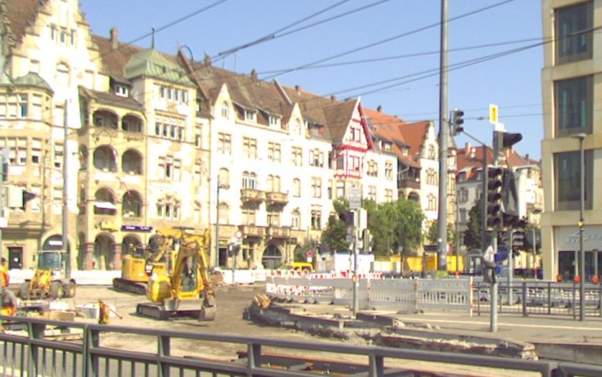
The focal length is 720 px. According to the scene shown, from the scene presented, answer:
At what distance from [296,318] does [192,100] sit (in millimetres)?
49006

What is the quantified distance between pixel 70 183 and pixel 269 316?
4175 centimetres

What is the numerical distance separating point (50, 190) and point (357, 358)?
4965 cm

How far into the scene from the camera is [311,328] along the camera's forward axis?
816 inches

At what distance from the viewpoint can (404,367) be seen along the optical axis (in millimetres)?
14164

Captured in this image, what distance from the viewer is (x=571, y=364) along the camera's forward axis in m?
13.3

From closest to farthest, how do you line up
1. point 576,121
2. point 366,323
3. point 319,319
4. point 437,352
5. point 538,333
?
point 538,333, point 437,352, point 366,323, point 319,319, point 576,121

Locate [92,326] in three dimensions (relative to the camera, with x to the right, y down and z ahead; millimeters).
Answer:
(-6976, 4495, 24114)

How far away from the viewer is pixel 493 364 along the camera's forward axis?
14.3m

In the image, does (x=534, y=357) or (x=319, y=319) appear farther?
(x=319, y=319)

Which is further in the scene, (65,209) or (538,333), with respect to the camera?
(65,209)

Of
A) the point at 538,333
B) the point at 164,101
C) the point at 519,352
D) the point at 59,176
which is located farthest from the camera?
the point at 164,101

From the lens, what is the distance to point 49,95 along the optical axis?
60.4m

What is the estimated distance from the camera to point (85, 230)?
59881 millimetres

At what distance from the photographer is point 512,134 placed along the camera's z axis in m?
16.0

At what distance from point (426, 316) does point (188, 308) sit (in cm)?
975

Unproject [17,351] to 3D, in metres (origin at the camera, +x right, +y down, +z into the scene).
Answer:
(-4.69, 2.63, 11.95)

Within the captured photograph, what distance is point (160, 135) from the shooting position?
65.7 metres

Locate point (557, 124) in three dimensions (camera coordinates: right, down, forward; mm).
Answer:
(13399, -3219, 37112)

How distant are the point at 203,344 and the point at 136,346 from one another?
165cm

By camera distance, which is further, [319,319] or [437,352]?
[319,319]

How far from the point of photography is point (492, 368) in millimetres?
13928

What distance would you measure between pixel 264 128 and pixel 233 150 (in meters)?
5.05
